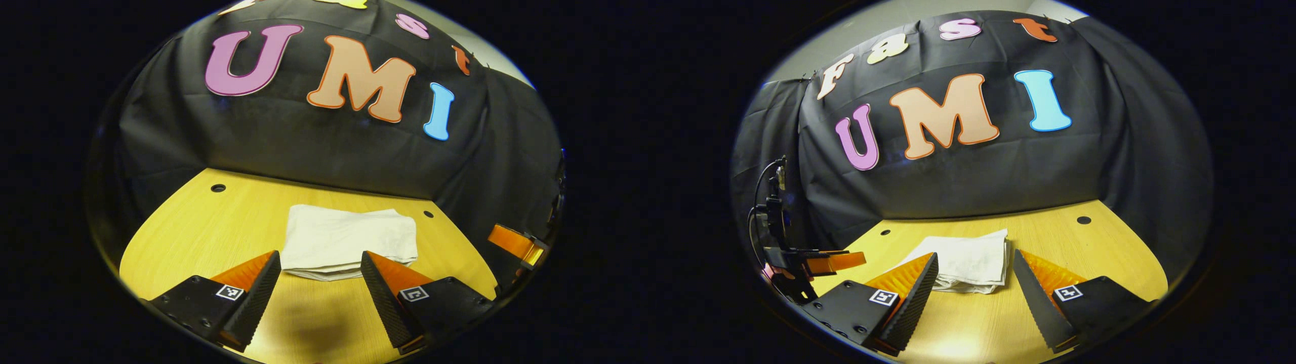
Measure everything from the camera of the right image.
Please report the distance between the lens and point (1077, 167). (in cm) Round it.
52
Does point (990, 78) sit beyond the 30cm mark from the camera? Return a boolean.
True
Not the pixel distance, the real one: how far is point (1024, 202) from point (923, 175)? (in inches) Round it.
16
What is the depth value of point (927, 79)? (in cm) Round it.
46
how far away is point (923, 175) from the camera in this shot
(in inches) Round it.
24
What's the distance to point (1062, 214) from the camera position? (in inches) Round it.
22
